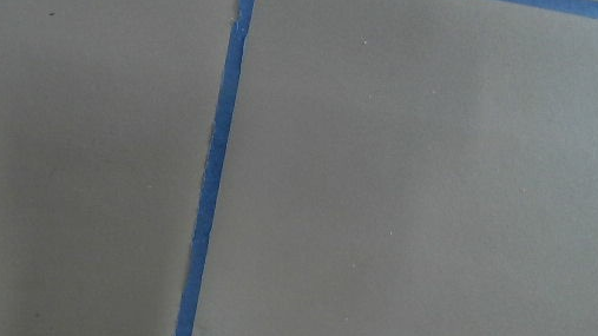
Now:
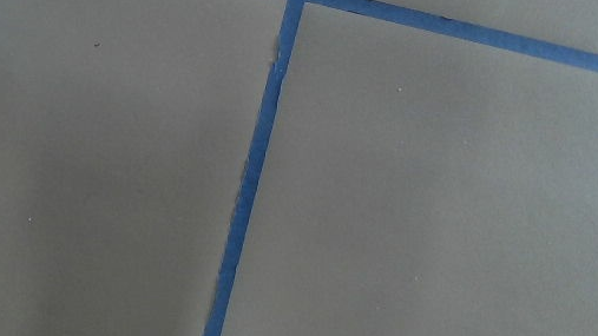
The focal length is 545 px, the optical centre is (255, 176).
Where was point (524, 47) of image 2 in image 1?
out of view
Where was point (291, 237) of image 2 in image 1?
[263, 199]
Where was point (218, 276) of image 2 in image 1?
[192, 243]
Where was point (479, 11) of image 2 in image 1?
out of view
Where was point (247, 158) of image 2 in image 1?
[213, 122]
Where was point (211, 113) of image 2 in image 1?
[174, 78]
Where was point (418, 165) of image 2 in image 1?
[387, 119]
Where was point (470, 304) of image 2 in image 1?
[446, 256]
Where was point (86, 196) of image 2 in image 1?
[52, 170]
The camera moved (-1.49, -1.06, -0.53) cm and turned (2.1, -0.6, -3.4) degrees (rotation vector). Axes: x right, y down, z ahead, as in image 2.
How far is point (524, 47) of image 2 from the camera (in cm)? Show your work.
Same point in image 1: out of view, so can't triangulate
Depth by eye: about 32.4 cm
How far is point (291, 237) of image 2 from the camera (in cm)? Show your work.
Same point in image 1: (263, 199)
Lens distortion: small
Without the rotation = (263, 199) rotated by (-2.1, 0.6, 3.4) degrees = (267, 220)
Parallax in x = 267 - 291 = -24 px
Pixels from centre = 267 - 255 = 12 px
Depth = (focal length * move right - pixels from centre * move ahead) / parallax = (545 * (-1.49) - 12 * (-0.53)) / (-24) = (-812.05 - (-6.36)) / (-24) = -805.69 / (-24) = 33.6 cm
